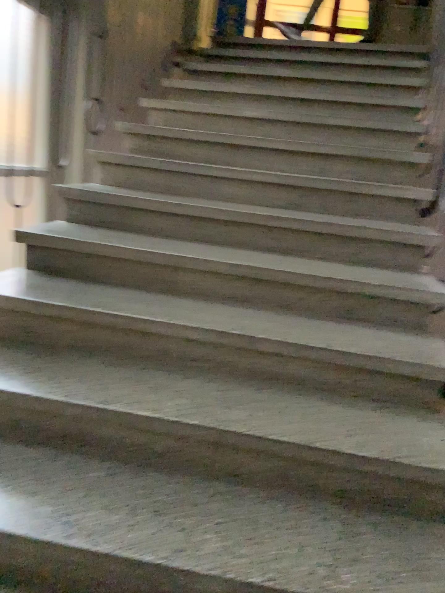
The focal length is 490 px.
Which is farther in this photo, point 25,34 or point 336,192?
point 336,192

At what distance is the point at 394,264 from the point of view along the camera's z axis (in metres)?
1.99

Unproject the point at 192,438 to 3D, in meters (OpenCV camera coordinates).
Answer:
(-0.08, 0.39, 1.30)

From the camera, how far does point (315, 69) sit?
341 cm

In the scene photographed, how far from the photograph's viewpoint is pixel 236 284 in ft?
5.97

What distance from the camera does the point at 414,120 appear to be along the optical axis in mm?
2713

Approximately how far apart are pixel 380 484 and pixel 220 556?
1.55 ft

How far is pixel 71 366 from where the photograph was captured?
151 cm

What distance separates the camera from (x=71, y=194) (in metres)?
2.16

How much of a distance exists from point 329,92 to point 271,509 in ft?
8.79

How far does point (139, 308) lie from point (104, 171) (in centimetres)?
109

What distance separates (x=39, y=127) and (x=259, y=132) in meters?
1.17

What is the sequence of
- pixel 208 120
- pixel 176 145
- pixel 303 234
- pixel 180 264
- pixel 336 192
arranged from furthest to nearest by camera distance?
pixel 208 120
pixel 176 145
pixel 336 192
pixel 303 234
pixel 180 264

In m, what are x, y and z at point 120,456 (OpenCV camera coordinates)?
(-0.28, 0.45, 1.34)

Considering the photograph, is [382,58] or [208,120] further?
[382,58]

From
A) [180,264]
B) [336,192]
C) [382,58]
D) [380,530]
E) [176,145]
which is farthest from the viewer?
[382,58]

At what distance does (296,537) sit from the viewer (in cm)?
113

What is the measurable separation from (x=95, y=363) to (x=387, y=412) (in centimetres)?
90

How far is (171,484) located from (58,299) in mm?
738

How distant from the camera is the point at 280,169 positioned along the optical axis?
2.43m

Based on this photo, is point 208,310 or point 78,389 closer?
point 78,389

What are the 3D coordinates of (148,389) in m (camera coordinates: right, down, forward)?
(-0.21, 0.29, 1.42)

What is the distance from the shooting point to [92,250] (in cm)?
187
